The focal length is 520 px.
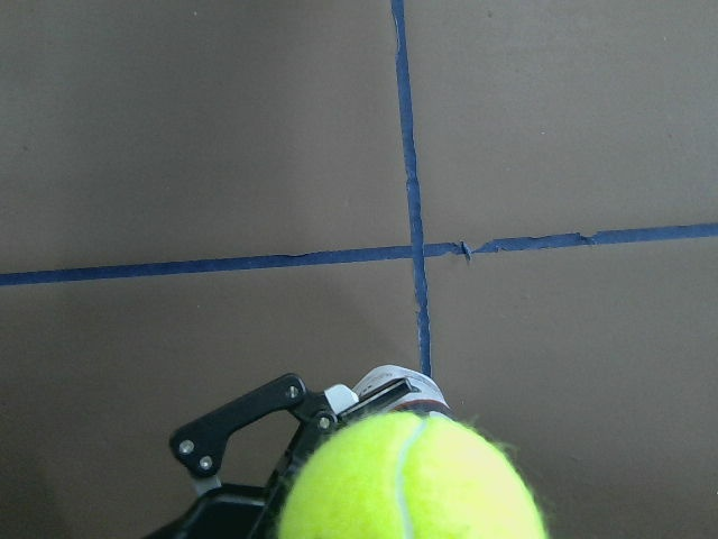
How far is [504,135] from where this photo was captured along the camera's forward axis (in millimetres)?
411

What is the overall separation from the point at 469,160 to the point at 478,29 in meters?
0.107

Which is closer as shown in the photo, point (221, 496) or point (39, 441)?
point (221, 496)

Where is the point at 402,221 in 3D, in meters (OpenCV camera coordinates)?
(0.033, -0.037, 0.412)

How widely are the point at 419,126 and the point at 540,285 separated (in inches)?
6.22

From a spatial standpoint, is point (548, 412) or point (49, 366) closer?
point (548, 412)

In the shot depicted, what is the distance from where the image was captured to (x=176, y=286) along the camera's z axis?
1.381 feet

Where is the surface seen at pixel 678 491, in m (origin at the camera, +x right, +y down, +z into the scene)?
(0.236, 0.166, 0.384)

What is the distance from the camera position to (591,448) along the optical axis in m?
0.390

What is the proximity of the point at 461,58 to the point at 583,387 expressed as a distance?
0.275m

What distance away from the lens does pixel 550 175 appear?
407 mm

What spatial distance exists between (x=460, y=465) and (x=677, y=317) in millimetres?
337

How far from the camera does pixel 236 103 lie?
1.405ft

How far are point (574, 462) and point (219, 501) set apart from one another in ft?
0.995

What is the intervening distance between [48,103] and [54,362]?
0.217m

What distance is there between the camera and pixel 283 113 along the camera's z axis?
425 millimetres

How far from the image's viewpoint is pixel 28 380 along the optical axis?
1.391 ft

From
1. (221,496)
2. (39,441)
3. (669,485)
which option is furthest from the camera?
(39,441)

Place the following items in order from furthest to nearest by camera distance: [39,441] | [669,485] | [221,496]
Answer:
[39,441] > [669,485] > [221,496]

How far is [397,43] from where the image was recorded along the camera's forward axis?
16.64 inches

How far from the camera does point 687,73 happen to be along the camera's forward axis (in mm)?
405

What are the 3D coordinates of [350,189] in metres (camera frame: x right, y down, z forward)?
(-0.008, -0.063, 0.417)

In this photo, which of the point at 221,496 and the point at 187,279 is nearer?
the point at 221,496
